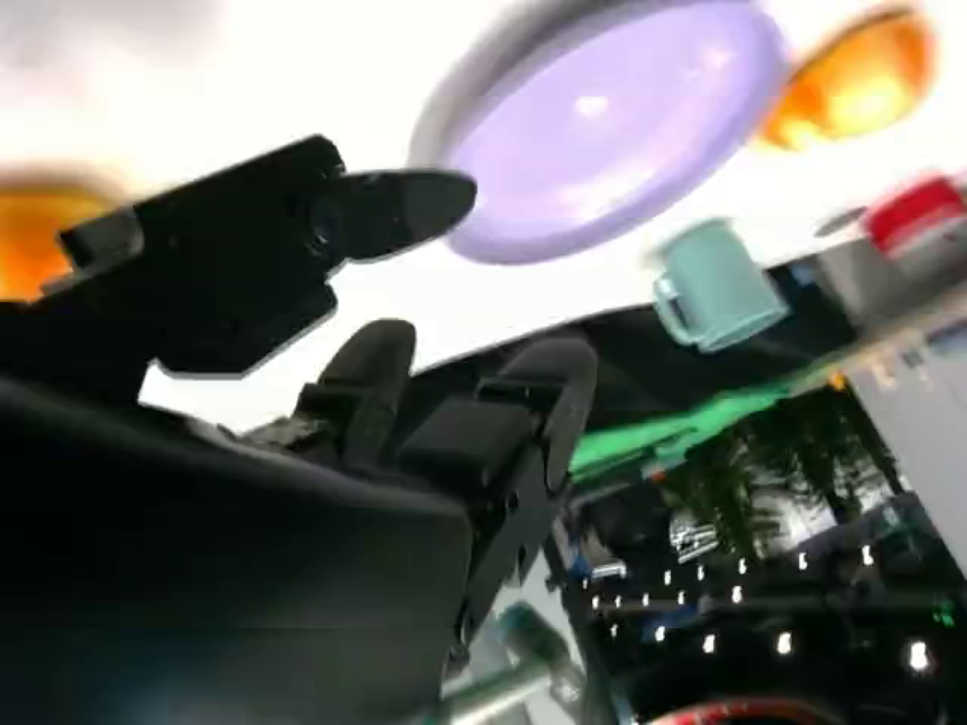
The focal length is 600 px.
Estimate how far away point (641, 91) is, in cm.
30.9
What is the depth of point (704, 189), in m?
0.456
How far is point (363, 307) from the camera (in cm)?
41.1
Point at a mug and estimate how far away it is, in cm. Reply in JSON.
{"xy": [710, 289], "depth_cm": 51.1}
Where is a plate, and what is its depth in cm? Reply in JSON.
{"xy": [620, 127], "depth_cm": 33.3}
